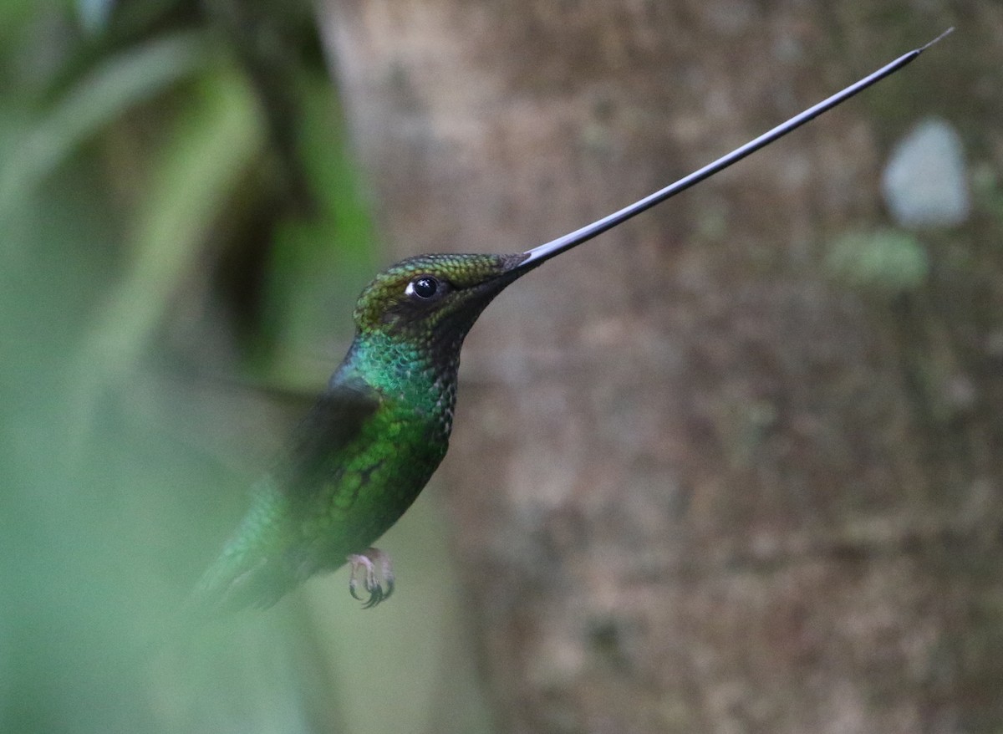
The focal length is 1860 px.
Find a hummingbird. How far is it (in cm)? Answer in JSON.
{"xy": [395, 408], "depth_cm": 36.3}
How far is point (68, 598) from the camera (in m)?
0.290
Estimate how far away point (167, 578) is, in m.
0.318
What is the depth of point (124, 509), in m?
0.306
